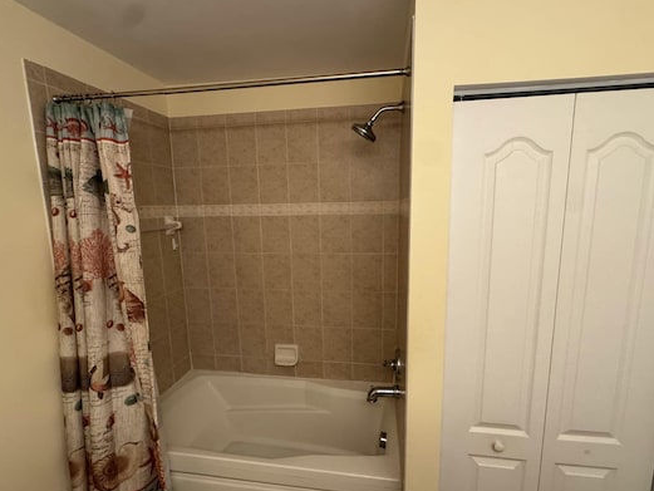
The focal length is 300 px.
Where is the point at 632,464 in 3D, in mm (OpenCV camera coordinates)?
(1069, 765, 999)

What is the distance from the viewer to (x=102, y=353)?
1295mm

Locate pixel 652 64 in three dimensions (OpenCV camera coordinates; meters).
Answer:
(0.92, -0.51, 0.85)

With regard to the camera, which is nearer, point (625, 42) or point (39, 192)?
point (625, 42)

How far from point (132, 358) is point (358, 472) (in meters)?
1.12

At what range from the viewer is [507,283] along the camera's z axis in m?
1.01

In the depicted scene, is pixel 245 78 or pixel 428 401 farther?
pixel 245 78

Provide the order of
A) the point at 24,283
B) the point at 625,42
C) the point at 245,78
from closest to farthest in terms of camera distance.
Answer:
the point at 625,42 → the point at 24,283 → the point at 245,78

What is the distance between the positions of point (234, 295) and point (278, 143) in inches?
42.8

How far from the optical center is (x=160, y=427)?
1.38 m

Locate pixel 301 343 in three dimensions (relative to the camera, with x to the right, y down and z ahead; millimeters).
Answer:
(-172, 701, 2131)

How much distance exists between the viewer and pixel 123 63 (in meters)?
1.72

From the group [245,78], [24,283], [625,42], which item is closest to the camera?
[625,42]

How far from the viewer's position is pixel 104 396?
130 centimetres

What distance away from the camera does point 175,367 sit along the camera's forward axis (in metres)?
2.10

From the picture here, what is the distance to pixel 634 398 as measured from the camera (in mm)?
981

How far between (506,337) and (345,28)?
1.45 metres

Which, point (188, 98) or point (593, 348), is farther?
point (188, 98)

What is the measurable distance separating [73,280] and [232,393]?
134cm

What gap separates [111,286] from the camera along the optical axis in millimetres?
1333

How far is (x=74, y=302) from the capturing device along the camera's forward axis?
1290 mm

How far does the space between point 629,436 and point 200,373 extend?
92.8 inches

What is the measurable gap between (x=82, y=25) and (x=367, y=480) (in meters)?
2.31
